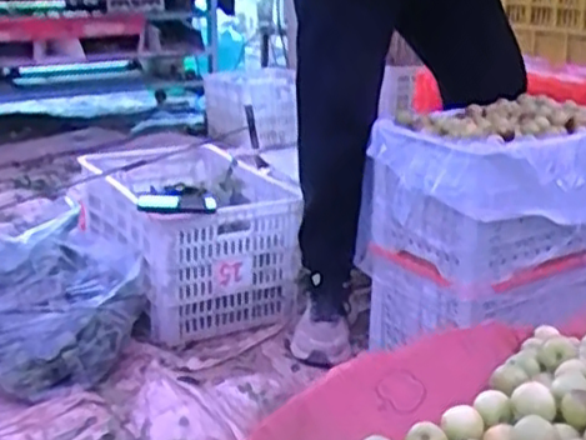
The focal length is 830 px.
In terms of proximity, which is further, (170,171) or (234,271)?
(170,171)

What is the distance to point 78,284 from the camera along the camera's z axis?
159.4cm

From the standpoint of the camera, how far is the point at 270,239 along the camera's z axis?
174.9 cm

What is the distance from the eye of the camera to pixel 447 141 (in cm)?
141.3

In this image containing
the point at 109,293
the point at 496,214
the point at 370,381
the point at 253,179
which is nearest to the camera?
the point at 370,381

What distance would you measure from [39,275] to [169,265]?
249mm

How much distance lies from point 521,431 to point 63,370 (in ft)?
3.439

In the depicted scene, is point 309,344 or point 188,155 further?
point 188,155

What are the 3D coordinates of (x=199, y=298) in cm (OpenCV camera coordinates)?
(-19.4, 16.2, 172.8)

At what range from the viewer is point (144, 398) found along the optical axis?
146.6cm

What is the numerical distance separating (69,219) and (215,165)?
0.543 metres

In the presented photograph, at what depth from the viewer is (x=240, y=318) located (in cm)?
178.9

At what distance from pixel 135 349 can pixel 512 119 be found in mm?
843

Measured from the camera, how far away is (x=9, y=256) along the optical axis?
1.517m

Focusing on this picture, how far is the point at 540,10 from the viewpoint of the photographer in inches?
95.73

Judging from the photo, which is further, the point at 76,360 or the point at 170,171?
the point at 170,171

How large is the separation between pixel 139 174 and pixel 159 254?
1.364ft

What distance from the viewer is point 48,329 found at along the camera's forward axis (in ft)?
4.796

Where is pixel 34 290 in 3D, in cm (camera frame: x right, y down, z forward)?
(-46.1, 12.6, 149.3)

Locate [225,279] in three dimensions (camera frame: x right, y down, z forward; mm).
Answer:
(-141, 124, 1741)

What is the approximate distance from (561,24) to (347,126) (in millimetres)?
983

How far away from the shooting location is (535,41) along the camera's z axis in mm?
2447

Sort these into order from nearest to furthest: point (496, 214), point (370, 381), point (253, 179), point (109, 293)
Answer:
1. point (370, 381)
2. point (496, 214)
3. point (109, 293)
4. point (253, 179)
